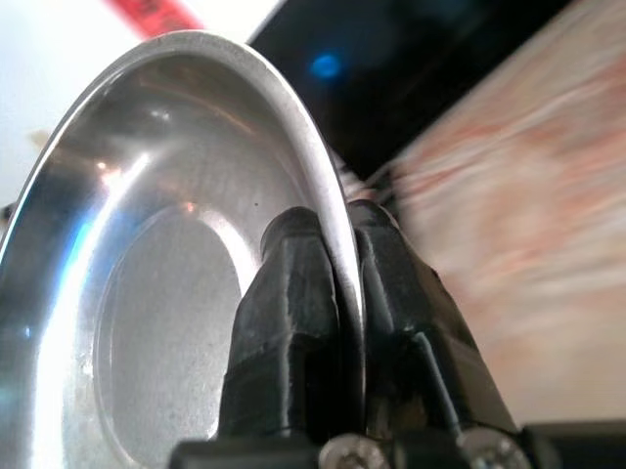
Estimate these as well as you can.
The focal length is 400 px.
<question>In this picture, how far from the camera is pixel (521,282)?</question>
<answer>327 millimetres</answer>
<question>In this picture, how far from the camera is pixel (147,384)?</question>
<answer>139 millimetres</answer>
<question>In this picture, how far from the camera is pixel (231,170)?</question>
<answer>136 millimetres</answer>
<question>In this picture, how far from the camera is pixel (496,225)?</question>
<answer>421 millimetres</answer>
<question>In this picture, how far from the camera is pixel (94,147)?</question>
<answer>170 millimetres</answer>
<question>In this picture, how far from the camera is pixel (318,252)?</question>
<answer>69 millimetres</answer>
